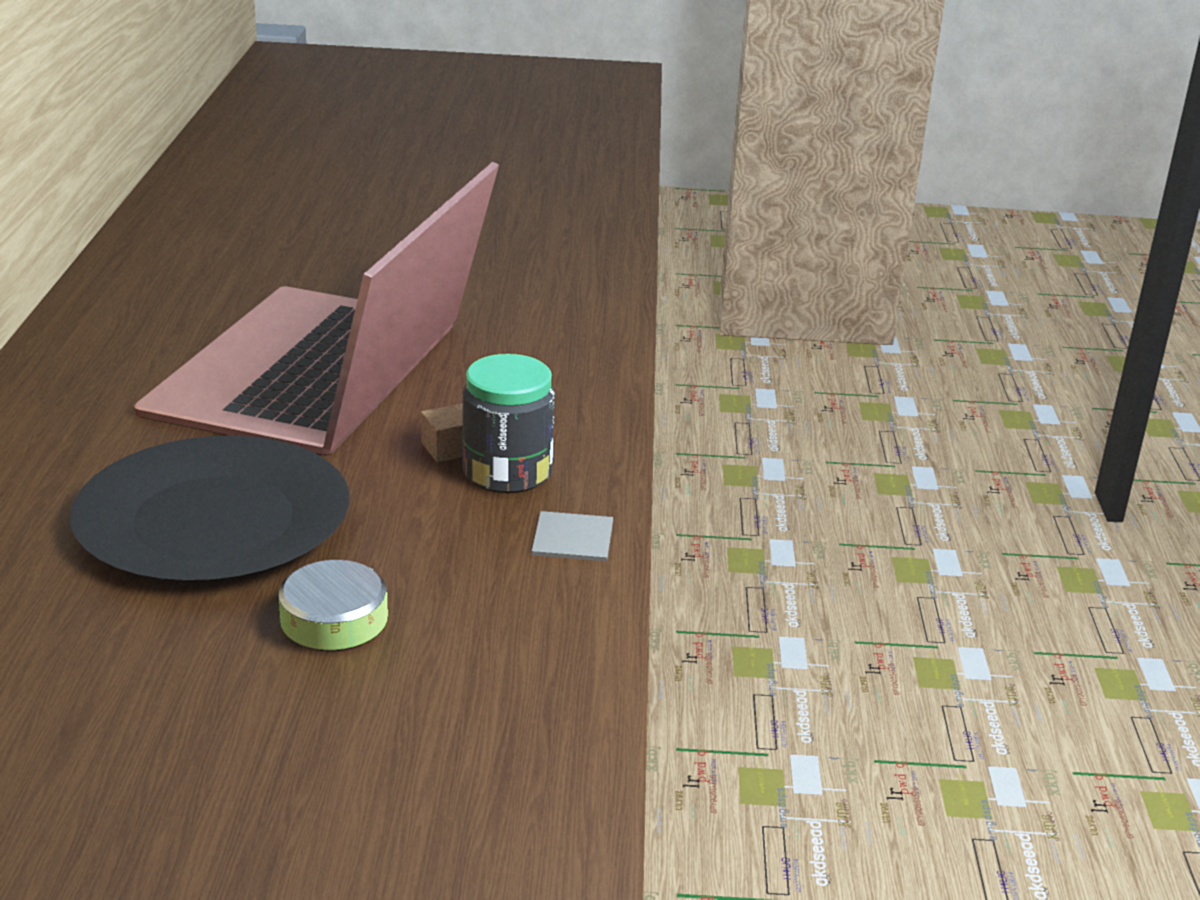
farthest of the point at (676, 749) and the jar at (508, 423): point at (676, 749)
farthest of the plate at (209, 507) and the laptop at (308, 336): laptop
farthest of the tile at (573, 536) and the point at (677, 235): point at (677, 235)
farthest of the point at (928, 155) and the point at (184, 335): point at (928, 155)
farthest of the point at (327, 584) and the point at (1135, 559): point at (1135, 559)
